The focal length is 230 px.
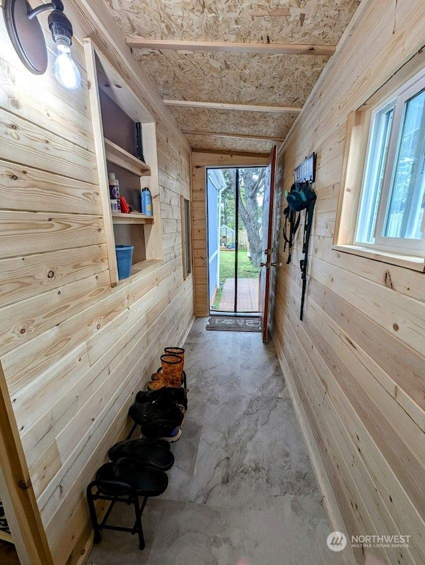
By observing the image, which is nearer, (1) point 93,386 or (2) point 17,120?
(2) point 17,120

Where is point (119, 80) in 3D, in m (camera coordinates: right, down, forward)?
(-0.53, -1.15, 1.28)

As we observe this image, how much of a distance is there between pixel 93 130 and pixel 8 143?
0.52 meters

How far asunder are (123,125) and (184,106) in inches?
26.3

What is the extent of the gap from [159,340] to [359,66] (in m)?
2.21

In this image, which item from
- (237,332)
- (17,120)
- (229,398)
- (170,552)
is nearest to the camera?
(17,120)

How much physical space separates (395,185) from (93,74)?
142 centimetres

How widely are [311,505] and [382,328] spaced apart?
1132mm

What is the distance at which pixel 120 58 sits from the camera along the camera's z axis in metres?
1.25

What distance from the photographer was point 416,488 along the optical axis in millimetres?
673

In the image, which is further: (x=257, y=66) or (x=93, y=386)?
(x=257, y=66)

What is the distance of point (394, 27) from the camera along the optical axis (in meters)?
0.82

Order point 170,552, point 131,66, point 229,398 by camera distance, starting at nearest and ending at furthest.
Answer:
point 170,552
point 131,66
point 229,398

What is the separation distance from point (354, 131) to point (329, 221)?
0.45m

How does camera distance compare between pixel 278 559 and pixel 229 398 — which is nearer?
pixel 278 559

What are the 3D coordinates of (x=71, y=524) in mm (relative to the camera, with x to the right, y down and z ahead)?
(-604, 1033, 964)

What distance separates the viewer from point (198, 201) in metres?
3.47

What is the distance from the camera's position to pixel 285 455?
1516mm

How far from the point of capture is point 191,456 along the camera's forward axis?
1506 millimetres

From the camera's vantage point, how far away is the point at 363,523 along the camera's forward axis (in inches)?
37.3

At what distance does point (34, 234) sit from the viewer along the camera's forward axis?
2.49 feet

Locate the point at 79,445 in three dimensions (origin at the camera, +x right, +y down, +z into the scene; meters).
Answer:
(-0.60, 0.73, 1.01)

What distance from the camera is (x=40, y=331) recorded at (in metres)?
0.79
